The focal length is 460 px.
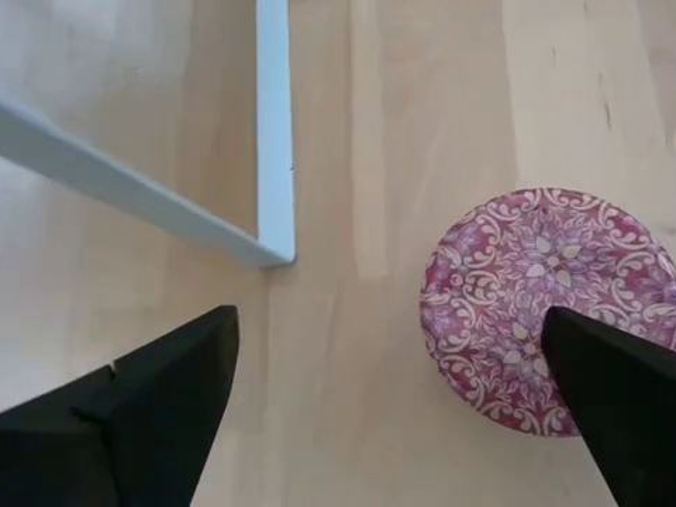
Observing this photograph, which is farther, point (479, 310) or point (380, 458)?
point (380, 458)

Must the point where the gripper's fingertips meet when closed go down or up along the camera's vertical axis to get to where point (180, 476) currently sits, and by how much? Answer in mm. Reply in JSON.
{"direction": "down", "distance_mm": 21}

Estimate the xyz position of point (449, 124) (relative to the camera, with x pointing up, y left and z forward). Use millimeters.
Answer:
(43, -37, 150)

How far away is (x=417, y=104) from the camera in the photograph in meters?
0.155

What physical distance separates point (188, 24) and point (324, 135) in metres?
0.084

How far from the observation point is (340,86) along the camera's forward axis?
0.165 metres

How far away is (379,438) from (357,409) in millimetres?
11

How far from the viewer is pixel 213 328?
9.2 cm

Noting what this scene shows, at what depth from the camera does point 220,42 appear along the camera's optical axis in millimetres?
185

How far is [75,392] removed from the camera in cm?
6.7

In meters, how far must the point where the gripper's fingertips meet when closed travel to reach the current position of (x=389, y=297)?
0.037

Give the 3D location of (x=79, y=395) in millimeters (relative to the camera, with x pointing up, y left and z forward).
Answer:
(-20, 37, 66)

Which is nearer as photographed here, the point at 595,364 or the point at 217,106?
the point at 595,364

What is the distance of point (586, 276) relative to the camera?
109 millimetres

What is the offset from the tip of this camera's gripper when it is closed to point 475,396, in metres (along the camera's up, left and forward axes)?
(-0.017, -0.019, 0.002)

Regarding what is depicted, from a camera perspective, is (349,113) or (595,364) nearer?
(595,364)

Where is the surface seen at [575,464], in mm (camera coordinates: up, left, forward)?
(-58, -65, 122)

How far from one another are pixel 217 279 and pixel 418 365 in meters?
0.077

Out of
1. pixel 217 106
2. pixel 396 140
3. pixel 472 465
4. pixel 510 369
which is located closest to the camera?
pixel 510 369

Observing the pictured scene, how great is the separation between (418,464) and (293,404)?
43 millimetres

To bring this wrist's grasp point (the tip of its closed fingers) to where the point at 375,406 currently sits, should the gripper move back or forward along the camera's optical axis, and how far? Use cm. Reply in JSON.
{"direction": "forward", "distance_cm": 3.3}

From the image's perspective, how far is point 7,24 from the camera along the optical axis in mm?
225

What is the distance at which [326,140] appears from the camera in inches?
6.42

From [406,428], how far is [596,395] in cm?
6.4

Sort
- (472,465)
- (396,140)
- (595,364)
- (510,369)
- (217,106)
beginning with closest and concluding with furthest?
(595,364), (510,369), (472,465), (396,140), (217,106)

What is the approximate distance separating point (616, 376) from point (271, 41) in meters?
0.161

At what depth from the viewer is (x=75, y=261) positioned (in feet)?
0.618
